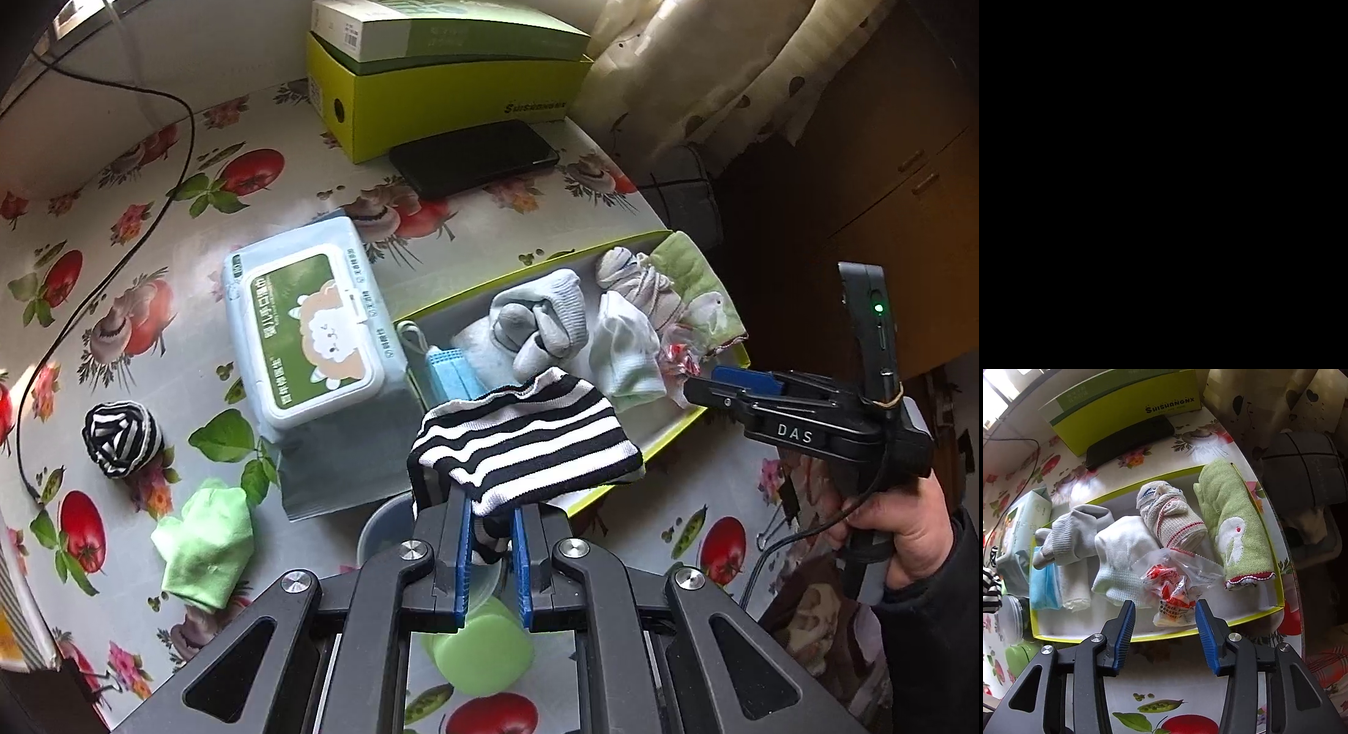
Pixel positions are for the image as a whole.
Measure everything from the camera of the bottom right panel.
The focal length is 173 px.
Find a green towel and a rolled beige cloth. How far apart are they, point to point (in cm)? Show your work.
Green towel: at (1231, 520), depth ≈ 12.0 cm
Rolled beige cloth: at (1172, 520), depth ≈ 14.1 cm
Offset across the image ≈ 4.4 cm
Depth offset = 14.1 - 12.0 = 2.1 cm
Straight-line distance = sqrt(offset across the image^2 + depth offset^2) = sqrt(4.4^2 + 2.1^2) = 4.9 cm
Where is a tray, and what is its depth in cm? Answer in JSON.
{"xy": [1153, 637], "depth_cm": 13.6}
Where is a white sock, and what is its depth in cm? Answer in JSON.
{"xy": [1122, 559], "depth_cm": 14.3}
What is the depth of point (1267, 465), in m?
0.34
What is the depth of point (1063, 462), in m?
0.29
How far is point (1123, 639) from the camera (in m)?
0.08
